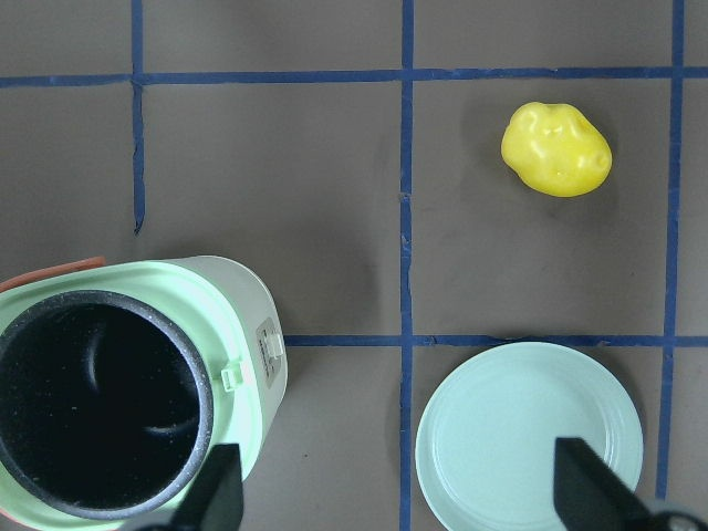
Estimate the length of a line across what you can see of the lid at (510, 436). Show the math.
Real size ≈ 20.0 cm
Endpoints: (417, 436), (642, 436)
Size in the image = 642 − 417 = 225 px
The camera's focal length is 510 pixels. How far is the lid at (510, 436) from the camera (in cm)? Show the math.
Distance from the camera = focal length × real size ÷ size in the image = 510 × 20.0 ÷ 225 = 45.3 cm
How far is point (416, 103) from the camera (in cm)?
46.1
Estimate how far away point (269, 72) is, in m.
0.46
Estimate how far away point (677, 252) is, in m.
0.46
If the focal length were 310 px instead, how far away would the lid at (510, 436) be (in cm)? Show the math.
Distance from the camera = focal length × real size ÷ size in the image = 310 × 20.0 ÷ 225 = 27.6 cm
